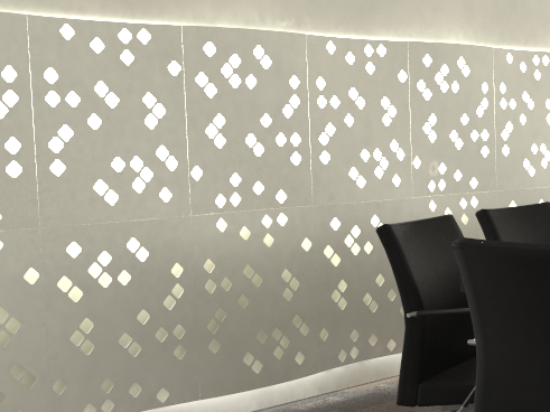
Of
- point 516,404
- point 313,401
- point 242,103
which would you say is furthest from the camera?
point 313,401

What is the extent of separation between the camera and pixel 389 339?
164 inches

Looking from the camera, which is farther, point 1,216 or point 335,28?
point 335,28

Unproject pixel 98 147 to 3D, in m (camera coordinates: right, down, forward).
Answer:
(-0.57, -0.19, 3.17)

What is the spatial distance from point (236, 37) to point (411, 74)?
98cm

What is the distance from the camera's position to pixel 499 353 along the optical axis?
1.89 metres

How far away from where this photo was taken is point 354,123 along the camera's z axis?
13.1 ft

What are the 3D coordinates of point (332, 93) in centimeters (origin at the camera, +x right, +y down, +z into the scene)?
(22, -44, 392)

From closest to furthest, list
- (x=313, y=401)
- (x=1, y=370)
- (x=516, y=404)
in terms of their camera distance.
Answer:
(x=516, y=404), (x=1, y=370), (x=313, y=401)

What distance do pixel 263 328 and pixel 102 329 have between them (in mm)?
703

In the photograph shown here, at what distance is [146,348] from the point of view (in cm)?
331

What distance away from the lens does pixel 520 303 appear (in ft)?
5.94

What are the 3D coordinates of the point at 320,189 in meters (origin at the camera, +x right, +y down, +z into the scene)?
(0.18, -0.06, 3.87)

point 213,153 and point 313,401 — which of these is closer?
point 213,153

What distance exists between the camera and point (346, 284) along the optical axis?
3973 millimetres

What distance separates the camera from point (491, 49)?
462cm

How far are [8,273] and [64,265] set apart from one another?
0.62 feet

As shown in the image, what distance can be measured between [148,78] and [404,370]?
1426mm

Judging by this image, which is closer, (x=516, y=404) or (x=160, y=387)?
(x=516, y=404)

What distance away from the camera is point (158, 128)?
132 inches

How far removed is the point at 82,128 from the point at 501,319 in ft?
5.57

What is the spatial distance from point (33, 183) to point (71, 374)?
62 cm

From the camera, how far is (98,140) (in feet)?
10.4
